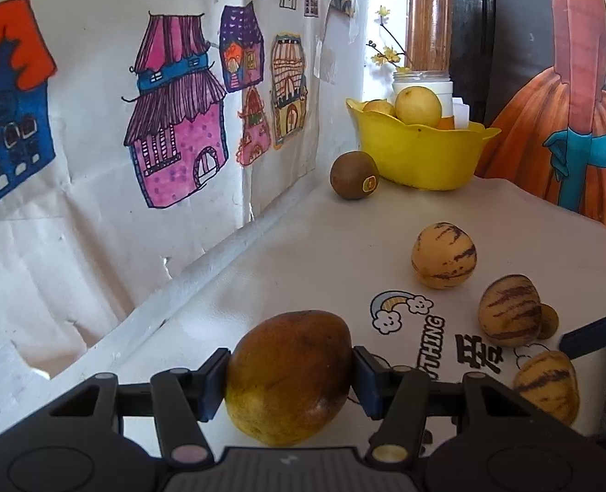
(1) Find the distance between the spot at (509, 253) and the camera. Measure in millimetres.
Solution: ~319 millimetres
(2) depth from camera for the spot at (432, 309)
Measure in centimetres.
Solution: ~23.9 centimetres
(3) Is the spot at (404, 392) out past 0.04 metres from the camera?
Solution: Yes
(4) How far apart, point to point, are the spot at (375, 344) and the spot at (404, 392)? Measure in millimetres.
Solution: ~124 millimetres
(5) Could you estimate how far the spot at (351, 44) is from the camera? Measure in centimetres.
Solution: ~42.9 centimetres
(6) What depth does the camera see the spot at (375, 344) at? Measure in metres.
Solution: ~0.208 metres
